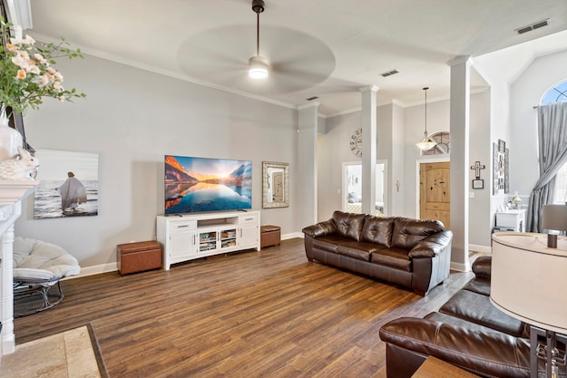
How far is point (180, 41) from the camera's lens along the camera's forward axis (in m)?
3.83

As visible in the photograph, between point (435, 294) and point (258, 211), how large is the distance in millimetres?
3469

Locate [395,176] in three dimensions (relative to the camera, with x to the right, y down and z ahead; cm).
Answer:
(285, -32, 679)

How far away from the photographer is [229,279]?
3950 millimetres

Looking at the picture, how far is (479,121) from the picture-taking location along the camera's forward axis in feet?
18.3

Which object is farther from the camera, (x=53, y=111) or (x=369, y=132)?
(x=369, y=132)

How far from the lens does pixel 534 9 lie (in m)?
3.12

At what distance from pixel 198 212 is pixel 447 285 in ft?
14.1

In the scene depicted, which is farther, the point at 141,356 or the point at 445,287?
the point at 445,287

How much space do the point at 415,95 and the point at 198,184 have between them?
540cm

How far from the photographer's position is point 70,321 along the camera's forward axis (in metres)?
2.75

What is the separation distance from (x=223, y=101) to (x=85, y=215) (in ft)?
10.8

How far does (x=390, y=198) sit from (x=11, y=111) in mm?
6800

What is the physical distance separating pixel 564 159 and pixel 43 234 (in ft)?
32.3

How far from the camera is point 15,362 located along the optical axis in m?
2.08

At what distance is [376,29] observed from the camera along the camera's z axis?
3.55 metres

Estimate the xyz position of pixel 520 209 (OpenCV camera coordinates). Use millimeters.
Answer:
(5384, 474, 6052)

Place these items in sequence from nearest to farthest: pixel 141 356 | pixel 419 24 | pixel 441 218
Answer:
pixel 141 356 → pixel 419 24 → pixel 441 218

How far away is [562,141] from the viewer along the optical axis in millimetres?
5876

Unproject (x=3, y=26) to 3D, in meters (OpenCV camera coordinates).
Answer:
(-1.46, -0.85, 1.38)

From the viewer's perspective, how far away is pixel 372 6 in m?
3.08

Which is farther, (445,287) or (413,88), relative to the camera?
(413,88)

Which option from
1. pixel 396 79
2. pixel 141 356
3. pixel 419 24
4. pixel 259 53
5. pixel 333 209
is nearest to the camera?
pixel 141 356
